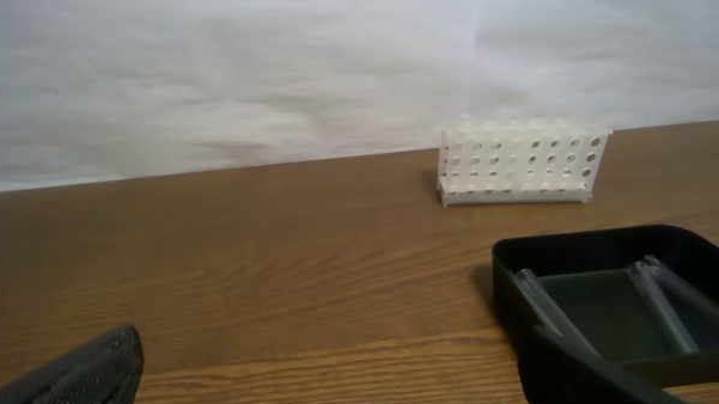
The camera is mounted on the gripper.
The forward distance from the fingertips along the gripper's axis to the white rack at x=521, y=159 is thirty-eight centimetres.
The side of the gripper that the white rack is on is the right.
